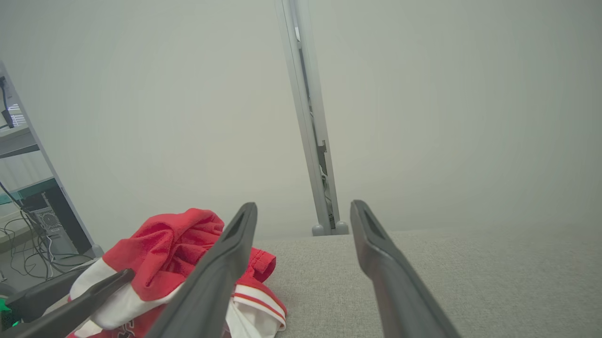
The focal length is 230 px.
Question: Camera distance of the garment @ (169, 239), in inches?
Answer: 8.0 in.

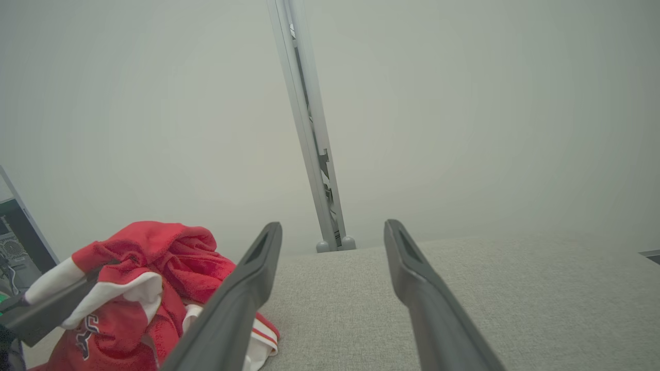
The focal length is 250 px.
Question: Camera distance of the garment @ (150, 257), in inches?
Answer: 7.8 in.

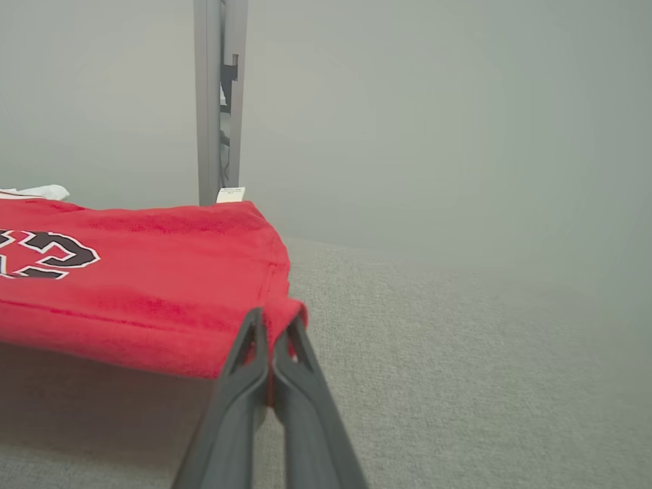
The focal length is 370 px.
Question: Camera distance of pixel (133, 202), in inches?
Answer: 24.6 in.

